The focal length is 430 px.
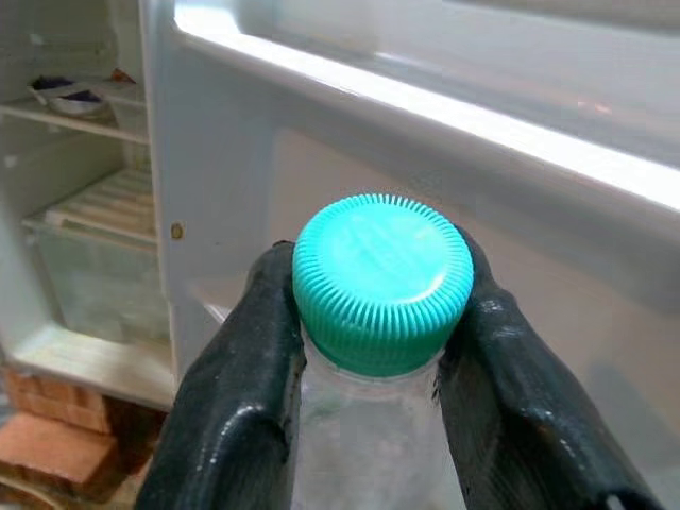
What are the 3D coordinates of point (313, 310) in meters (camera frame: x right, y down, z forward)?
(-0.004, 0.010, 0.071)

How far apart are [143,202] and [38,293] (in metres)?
0.238

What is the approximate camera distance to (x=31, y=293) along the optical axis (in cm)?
71.6

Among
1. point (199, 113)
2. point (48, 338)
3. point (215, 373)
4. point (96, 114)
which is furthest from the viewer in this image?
point (48, 338)

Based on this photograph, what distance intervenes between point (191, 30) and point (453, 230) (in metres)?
0.233

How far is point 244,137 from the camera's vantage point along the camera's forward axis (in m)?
0.312

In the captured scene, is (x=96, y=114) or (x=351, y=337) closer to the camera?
(x=351, y=337)

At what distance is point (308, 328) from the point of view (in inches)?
2.93

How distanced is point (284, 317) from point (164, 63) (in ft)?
0.838

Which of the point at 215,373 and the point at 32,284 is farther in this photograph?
the point at 32,284

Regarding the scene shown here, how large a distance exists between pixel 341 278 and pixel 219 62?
243mm

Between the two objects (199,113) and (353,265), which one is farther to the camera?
(199,113)

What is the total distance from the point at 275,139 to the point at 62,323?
0.687 m

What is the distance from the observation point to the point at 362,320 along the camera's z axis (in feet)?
0.225

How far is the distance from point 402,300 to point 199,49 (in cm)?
23.5

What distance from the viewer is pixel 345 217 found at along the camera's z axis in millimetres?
83

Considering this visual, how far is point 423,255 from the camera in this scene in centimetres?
7.6

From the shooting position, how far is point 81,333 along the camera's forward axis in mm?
781

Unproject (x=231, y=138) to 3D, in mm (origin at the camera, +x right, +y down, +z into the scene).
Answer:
(-77, -80, 309)

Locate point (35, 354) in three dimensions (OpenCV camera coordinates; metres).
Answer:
(-0.520, 0.179, 0.735)

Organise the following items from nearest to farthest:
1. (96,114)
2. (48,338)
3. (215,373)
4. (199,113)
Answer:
(215,373) < (199,113) < (96,114) < (48,338)

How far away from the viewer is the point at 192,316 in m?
0.372

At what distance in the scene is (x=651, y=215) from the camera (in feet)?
0.361
